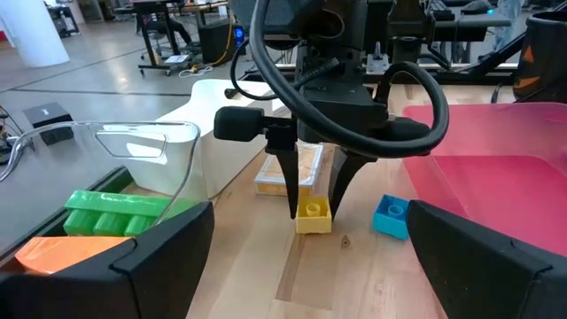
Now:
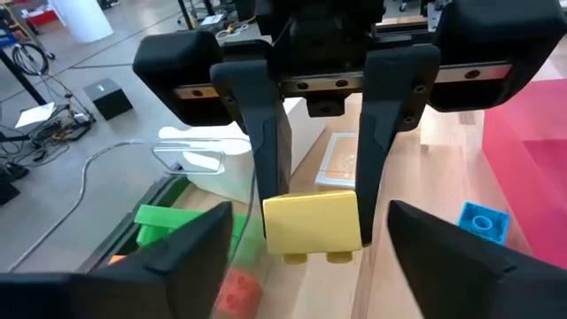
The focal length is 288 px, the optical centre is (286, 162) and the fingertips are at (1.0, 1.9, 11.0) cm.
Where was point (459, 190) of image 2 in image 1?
[381, 187]
